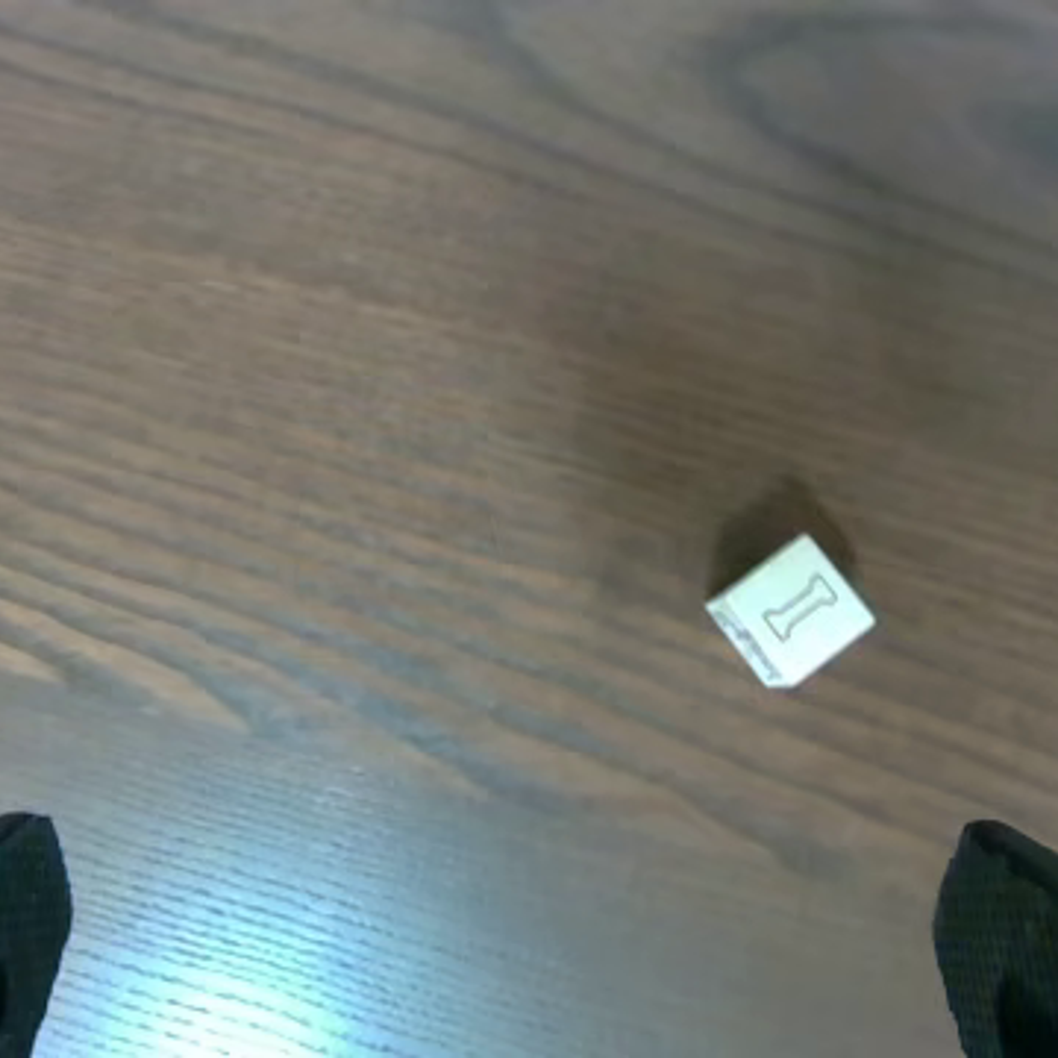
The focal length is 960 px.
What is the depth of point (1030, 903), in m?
0.080
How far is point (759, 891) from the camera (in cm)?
27.5
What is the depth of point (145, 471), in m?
0.301
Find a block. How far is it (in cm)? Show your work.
Position in the image: (792, 615)
Endpoints: (742, 652), (843, 576)
Size in the image = sqrt((843 - 742)^2 + (652 - 576)^2) = 126 px
Actual size ≈ 3.4 cm
Distance = focal length * actual size / size in the image = 960 * 3.4 / 126 = 25.9 cm
